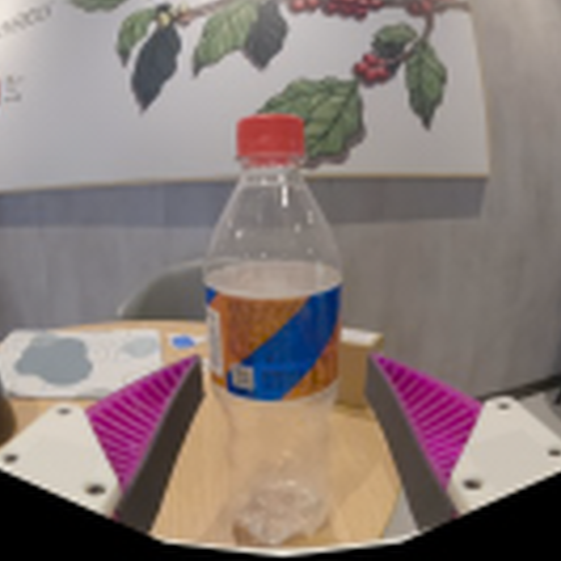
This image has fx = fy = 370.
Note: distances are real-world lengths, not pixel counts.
I'm wondering how far point (250, 322) is from point (314, 259).
Answer: 34 mm.
Depth-wise, how much farther is point (73, 381) than point (314, 259)?
Answer: 232 mm.
Point (246, 284) or point (516, 310), which one's closer?
Answer: Point (246, 284).
Work out how far point (250, 322) is from the camera's viewpoint.
Answer: 139 mm.
